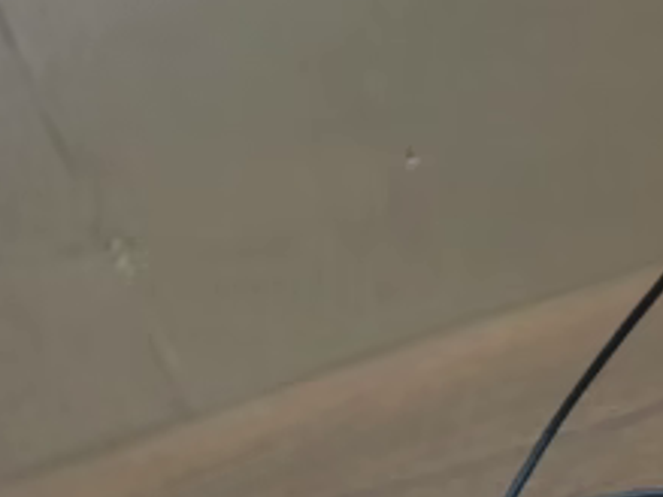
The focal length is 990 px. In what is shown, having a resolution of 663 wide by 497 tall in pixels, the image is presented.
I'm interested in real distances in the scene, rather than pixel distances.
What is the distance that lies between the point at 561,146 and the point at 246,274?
0.698ft

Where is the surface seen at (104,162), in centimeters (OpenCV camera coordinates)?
(-13.3, -5.0, 62.4)

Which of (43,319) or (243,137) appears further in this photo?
(43,319)

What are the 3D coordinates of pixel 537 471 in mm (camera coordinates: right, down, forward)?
(98, 106, 453)

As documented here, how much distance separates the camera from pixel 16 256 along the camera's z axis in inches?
25.36

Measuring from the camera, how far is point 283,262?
633mm

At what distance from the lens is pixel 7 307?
65.5cm

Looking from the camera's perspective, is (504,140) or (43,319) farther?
(43,319)

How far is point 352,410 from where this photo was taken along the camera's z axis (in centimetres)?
58.4

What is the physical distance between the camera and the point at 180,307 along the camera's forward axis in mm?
647

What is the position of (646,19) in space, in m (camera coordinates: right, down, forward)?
(0.187, -0.135, 0.575)

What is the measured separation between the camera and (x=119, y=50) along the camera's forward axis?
60.3 cm

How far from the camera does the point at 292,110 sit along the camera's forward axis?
23.86 inches

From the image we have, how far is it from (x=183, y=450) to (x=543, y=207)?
270 mm

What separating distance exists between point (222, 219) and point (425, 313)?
14.0cm

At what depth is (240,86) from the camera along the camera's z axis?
1.983 feet

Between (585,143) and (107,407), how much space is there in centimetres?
35.5

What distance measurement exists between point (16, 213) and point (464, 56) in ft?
0.946

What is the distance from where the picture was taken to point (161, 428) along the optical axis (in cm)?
66.3

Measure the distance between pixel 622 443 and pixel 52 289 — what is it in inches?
14.80
